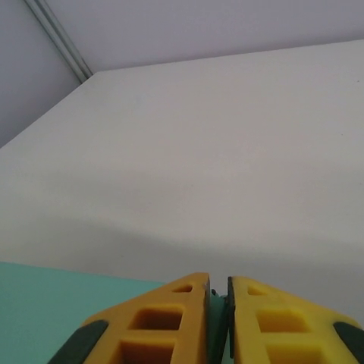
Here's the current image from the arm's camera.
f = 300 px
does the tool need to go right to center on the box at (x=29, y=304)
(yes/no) No.
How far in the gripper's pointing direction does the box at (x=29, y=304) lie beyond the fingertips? Roughly 21 millimeters.
